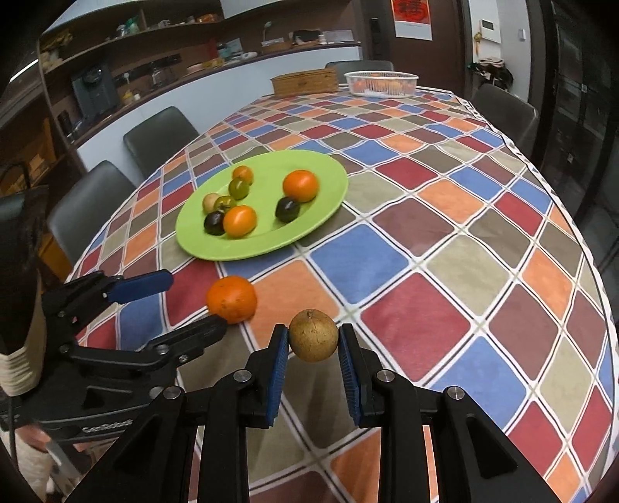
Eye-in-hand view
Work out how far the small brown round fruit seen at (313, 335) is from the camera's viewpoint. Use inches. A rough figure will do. 4 inches
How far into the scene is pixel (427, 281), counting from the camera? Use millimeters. 182 millimeters
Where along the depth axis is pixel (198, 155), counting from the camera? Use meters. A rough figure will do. 0.48 meters
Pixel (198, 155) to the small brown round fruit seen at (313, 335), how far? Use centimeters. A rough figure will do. 55 centimeters
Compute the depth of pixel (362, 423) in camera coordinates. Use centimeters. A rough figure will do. 7 centimeters
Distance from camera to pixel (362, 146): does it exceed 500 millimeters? no
